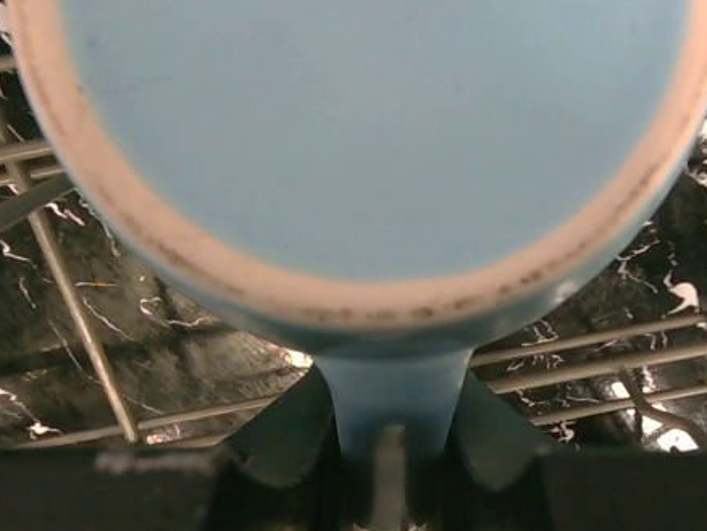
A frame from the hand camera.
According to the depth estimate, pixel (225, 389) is 24.5 cm from the camera.
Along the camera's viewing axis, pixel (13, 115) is 20.6 cm out.
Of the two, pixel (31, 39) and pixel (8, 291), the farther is pixel (8, 291).
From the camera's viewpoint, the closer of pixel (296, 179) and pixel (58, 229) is pixel (296, 179).
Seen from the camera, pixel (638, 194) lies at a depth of 6.3 cm.
